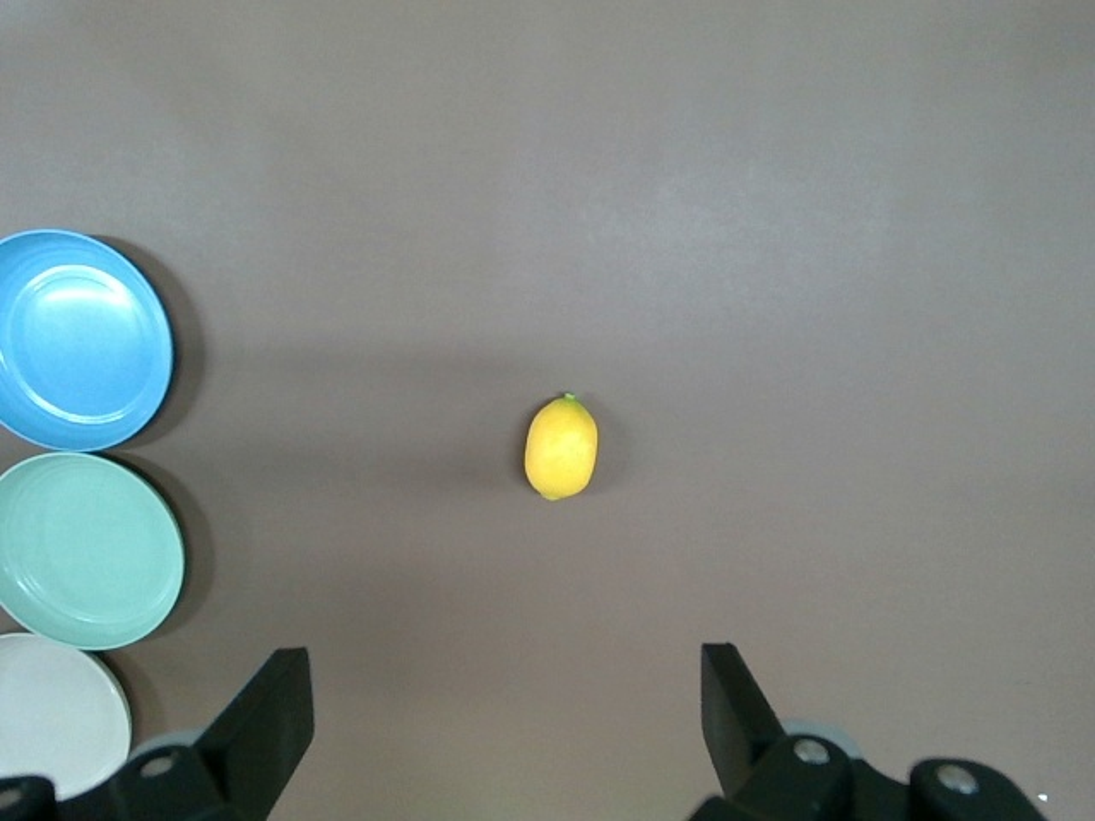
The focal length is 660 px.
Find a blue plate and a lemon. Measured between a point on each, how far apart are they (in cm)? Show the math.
Blue plate: at (86, 332), depth: about 59.3 cm
Lemon: at (560, 448), depth: about 55.0 cm
Offset in the image plane: about 44.0 cm
Depth offset = 59.3 - 55.0 = 4.3 cm
Straight-line distance = sqrt(offset in the image plane^2 + depth offset^2) = sqrt(44.0^2 + 4.3^2) = 44.2 cm
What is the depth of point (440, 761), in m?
0.677
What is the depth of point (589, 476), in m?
0.566
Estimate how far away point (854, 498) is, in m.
0.603
